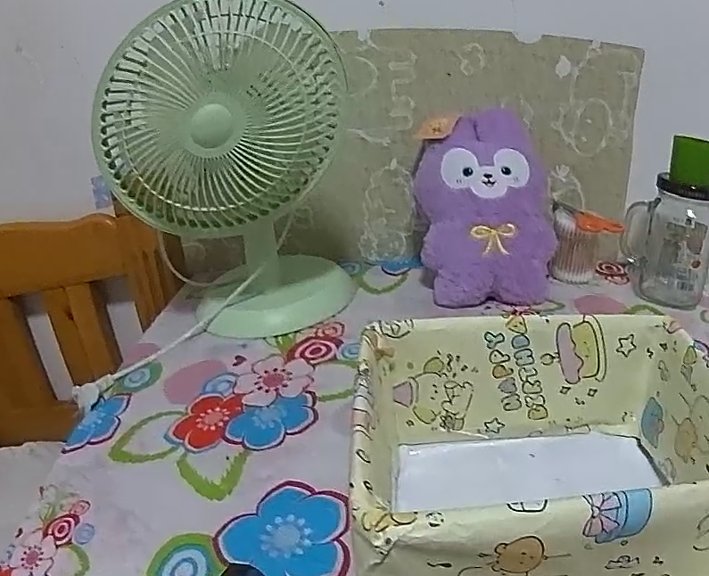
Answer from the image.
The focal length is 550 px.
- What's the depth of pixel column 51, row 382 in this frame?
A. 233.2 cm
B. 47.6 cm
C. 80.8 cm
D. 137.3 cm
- C.
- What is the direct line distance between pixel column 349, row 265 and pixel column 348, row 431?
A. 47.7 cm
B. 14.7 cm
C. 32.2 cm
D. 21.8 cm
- C.
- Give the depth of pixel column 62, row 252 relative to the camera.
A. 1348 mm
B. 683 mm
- B.
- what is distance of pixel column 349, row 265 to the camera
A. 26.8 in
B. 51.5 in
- A.
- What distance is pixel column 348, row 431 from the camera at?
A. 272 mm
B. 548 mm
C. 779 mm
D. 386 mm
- D.
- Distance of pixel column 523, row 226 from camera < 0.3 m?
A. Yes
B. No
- B.
